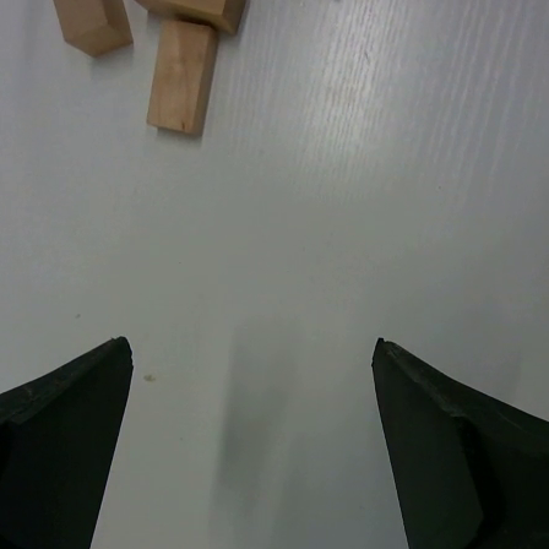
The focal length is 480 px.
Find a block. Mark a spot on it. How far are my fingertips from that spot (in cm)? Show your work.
Where the fingertips would meet: at (250, 354), depth: about 14.9 cm
Block: at (186, 43), depth: about 22.7 cm
Ahead = object depth - fingertip depth = 22.7 - 14.9 = 7.8 cm
Right of the fingertips: about -3.4 cm
Down from the fingertips: about -13.8 cm
Straight-line distance = sqrt(ahead^2 + right^2 + down^2) = sqrt(7.8^2 + (-3.4)^2 + (-13.8)^2) = 16.2 cm
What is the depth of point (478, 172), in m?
0.22
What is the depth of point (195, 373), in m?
0.27
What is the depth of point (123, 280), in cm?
26.8
